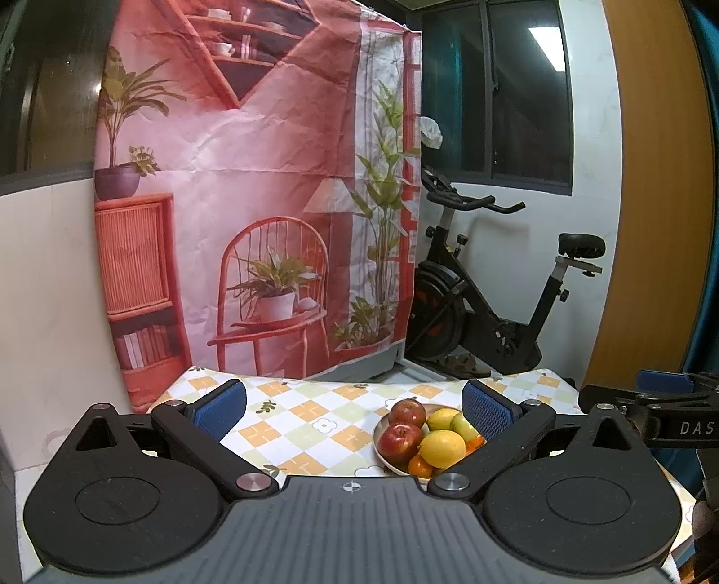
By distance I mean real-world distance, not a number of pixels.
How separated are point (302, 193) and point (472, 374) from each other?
1.198 meters

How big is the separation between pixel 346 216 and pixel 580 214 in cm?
105.4

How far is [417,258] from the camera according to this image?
5.298 feet

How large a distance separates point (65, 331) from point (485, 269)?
6.084 ft

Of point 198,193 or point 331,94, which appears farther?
point 331,94

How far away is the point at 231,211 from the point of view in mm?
868

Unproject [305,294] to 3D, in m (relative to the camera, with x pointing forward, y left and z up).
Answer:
(1.131, 0.159, 0.034)

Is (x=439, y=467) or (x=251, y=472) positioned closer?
(x=251, y=472)

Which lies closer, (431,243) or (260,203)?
(260,203)

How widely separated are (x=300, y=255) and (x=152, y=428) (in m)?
1.021

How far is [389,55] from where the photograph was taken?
43.08 inches

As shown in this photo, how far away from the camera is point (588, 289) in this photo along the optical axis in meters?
1.267

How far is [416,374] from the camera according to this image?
1615 mm

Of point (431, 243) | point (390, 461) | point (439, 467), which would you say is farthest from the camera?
point (431, 243)

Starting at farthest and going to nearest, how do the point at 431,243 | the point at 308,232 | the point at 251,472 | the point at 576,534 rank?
the point at 431,243 > the point at 308,232 > the point at 251,472 > the point at 576,534

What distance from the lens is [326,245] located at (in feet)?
3.752

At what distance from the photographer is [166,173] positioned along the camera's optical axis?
0.708 metres

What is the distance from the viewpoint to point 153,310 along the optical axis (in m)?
0.774

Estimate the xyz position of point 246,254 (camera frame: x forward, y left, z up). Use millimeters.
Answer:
(939, 309, 146)

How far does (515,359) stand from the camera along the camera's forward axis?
4.345 feet

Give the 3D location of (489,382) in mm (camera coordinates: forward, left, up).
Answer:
(702, -308, -178)

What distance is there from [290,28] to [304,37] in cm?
5.9

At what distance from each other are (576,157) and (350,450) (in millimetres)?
1522
